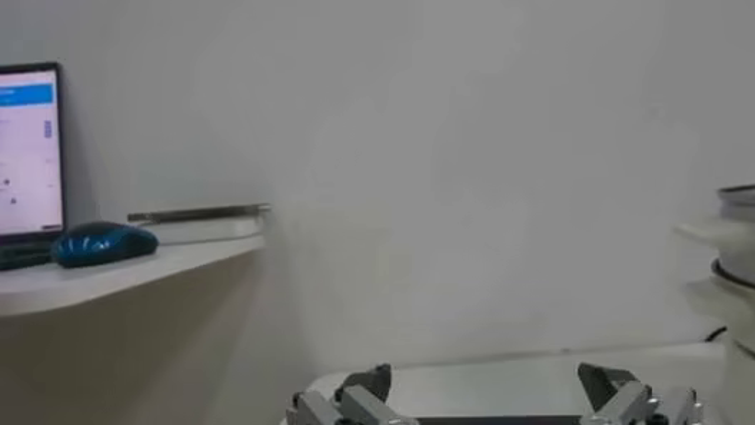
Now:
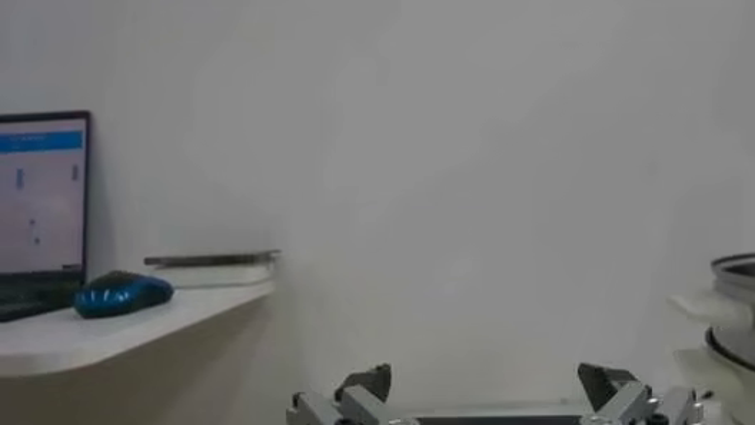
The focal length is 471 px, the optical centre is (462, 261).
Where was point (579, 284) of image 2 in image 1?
[578, 229]
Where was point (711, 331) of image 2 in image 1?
[718, 261]
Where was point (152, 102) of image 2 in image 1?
[125, 51]
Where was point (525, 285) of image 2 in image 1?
[523, 232]
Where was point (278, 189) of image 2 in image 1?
[263, 140]
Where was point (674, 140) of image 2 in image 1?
[673, 76]
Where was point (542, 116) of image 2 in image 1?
[536, 54]
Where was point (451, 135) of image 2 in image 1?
[442, 77]
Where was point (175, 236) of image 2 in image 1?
[159, 194]
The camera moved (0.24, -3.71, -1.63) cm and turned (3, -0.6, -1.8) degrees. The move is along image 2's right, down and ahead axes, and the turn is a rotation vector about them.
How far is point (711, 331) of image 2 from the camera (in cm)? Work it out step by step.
In image 1: (718, 261)
Lens distortion: small
Without the rotation = (718, 261) rotated by (-3, 0.6, 1.8) degrees = (724, 294)
Parallax in y = 294 - 331 = -37 px
Pixels from centre = 294 - 261 = 33 px
Depth = (focal length * move down - pixels from centre * move ahead) / parallax = (471 * (-3.71) - 33 * (-1.63)) / (-37) = (-1747.41 - (-53.79)) / (-37) = -1693.62 / (-37) = 45.8 cm
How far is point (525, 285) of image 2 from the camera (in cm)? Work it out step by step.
In image 1: (523, 232)
Lens distortion: small
Without the rotation = (523, 232) rotated by (-3, 0.6, 1.8) degrees = (528, 259)
Parallax in y = 259 - 285 = -26 px
Pixels from centre = 259 - 261 = -2 px
Depth = (focal length * move down - pixels from centre * move ahead) / parallax = (471 * (-3.71) - (-2) * (-1.63)) / (-26) = (-1747.41 - 3.26) / (-26) = -1750.67 / (-26) = 67.3 cm
